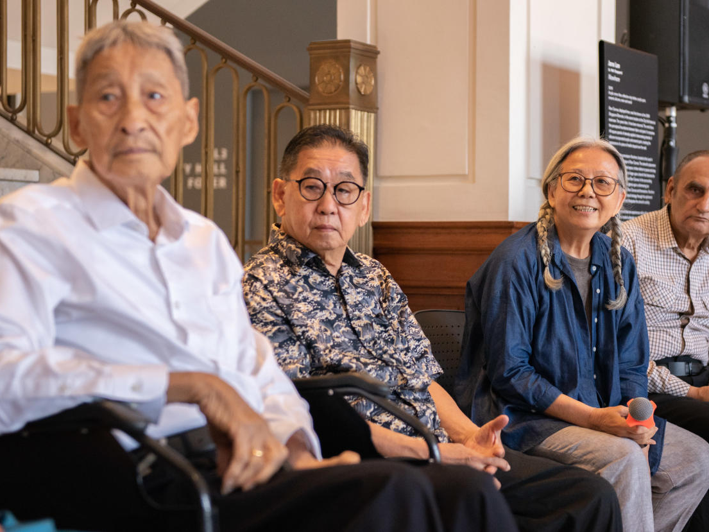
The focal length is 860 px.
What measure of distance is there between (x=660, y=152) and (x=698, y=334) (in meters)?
2.71

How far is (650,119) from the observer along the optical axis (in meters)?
4.40

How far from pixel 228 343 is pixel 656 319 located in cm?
189

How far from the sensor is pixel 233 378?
156cm

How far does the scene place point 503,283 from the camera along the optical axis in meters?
2.41

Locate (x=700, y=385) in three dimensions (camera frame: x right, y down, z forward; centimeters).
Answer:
(121, 42, 300)

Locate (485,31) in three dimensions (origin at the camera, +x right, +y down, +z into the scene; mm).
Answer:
(559, -1002, 3658)

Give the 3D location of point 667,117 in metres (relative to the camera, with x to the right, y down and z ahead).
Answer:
(1.83, -0.87, 4.99)

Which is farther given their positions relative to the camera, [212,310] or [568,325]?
[568,325]

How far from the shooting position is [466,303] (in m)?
2.56

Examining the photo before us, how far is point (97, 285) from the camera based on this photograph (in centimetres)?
139

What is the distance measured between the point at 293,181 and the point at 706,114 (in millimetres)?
5110

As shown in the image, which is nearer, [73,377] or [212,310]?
[73,377]

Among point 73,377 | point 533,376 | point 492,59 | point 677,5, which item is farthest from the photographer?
point 677,5

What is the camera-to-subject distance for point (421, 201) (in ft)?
12.6

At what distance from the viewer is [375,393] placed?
1.65 metres

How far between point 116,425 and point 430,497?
51 centimetres

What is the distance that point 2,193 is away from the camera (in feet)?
12.6

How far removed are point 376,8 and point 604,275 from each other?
1904 millimetres

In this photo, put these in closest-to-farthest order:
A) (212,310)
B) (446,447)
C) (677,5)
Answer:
(212,310) → (446,447) → (677,5)

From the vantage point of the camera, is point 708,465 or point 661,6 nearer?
point 708,465

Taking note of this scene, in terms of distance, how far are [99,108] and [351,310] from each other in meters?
0.85

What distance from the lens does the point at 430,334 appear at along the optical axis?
8.69 ft
